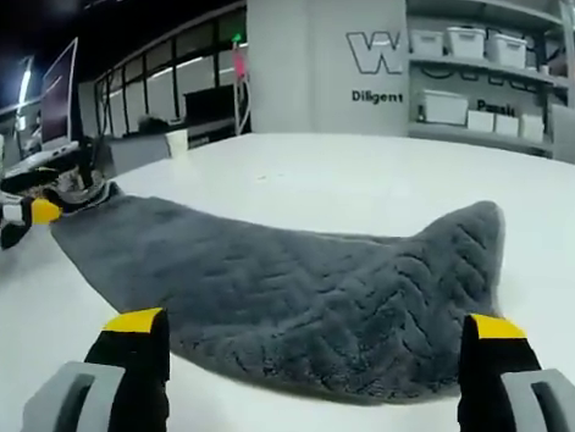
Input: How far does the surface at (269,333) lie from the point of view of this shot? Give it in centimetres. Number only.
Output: 15
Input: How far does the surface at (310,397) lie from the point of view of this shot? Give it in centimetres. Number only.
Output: 12
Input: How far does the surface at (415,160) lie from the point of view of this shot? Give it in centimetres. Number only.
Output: 55
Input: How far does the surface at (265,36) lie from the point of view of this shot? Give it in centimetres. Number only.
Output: 226
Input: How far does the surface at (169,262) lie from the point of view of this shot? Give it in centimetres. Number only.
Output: 24
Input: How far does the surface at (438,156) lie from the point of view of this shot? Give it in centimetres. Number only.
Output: 58
